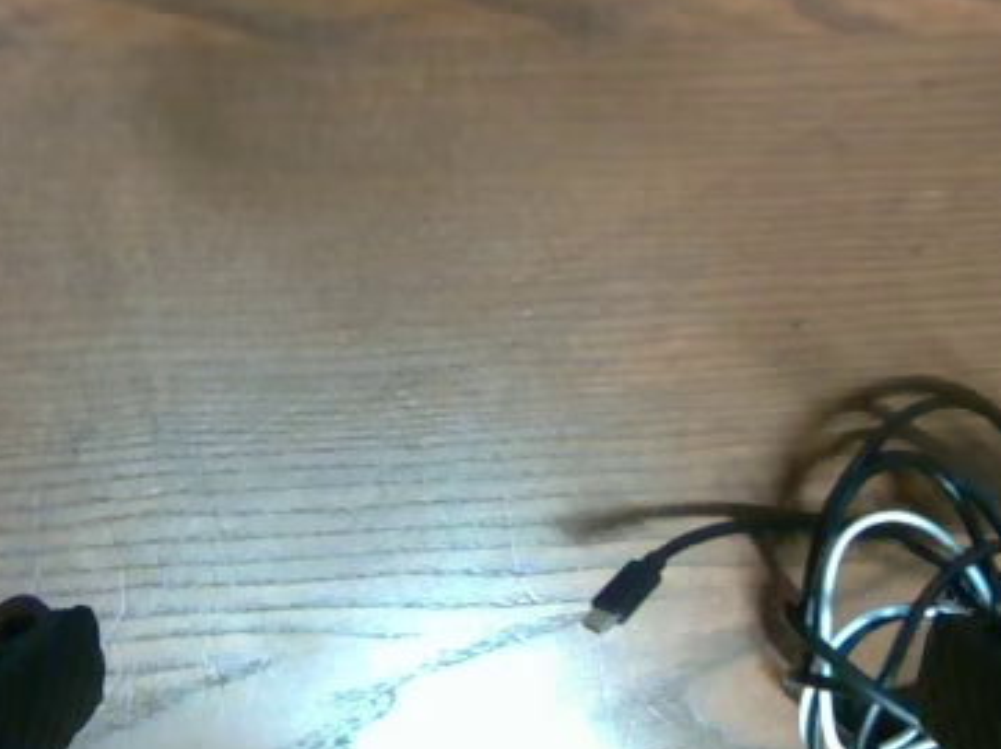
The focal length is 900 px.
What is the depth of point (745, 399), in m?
0.295
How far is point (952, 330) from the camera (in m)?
0.309
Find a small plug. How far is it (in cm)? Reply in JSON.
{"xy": [631, 584], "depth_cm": 26.6}
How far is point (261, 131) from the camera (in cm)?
25.6
